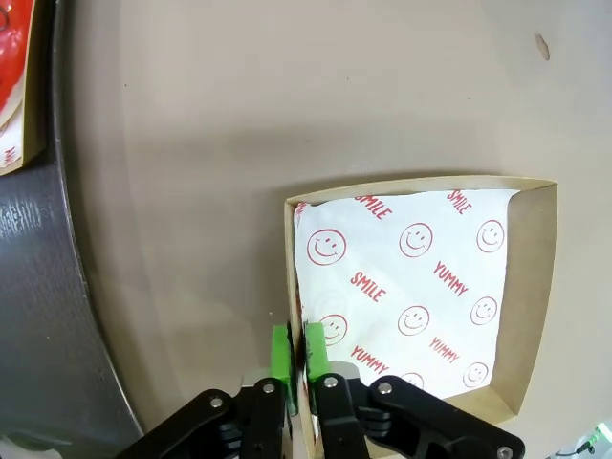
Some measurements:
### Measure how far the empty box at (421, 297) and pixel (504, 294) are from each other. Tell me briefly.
About 5.6 centimeters.

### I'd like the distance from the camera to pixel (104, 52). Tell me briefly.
It's about 13.4 centimeters away.

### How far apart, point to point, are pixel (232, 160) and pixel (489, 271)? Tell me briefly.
Around 14.8 centimeters.

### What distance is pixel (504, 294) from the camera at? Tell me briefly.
It's 17.8 centimeters away.

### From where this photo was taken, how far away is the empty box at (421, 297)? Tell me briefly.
The depth is 17.5 centimeters.

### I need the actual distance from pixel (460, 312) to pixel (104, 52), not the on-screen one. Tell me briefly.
Just about 23.5 centimeters.

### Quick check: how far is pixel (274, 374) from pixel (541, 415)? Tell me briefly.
About 25.8 centimeters, straight-line.

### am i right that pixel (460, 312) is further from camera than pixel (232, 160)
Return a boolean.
True

